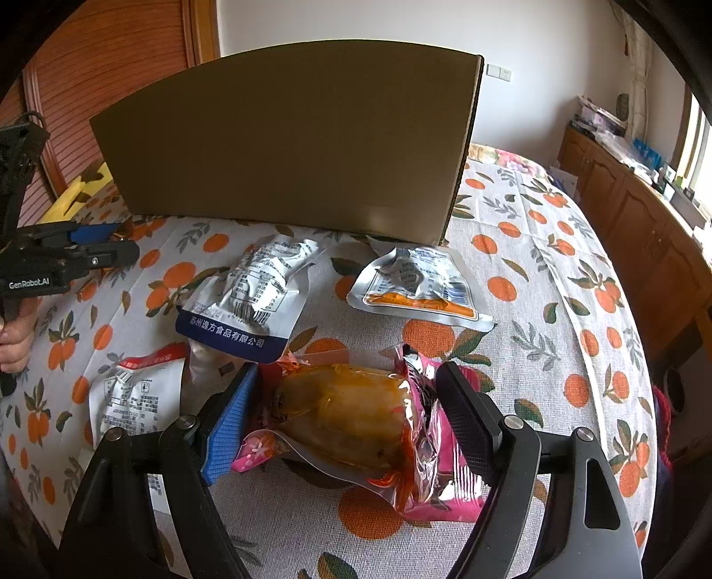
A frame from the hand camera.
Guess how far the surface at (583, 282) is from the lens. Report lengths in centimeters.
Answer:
15.7 cm
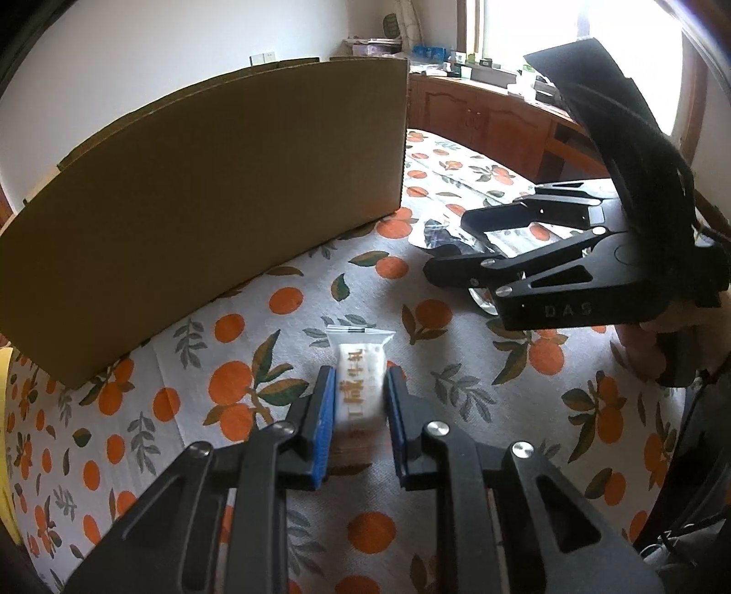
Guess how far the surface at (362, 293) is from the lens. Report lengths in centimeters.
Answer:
16.8 cm
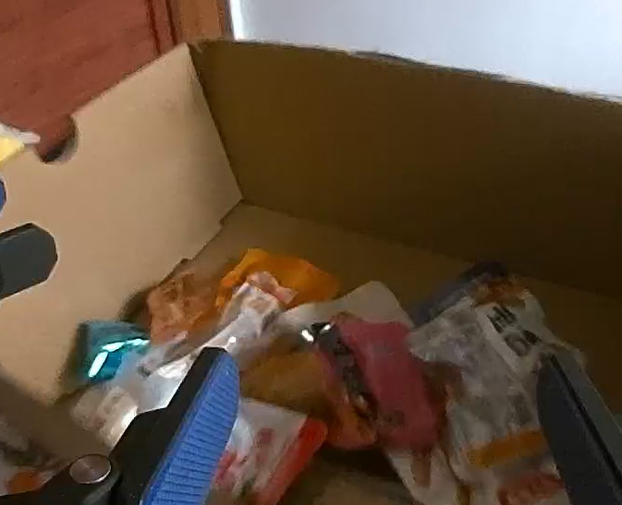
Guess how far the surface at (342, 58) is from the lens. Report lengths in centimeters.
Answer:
29.9 cm
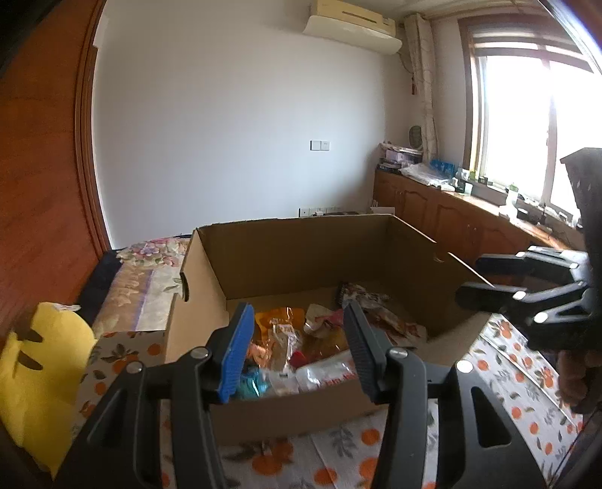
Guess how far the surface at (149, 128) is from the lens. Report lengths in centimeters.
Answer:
132.7 cm
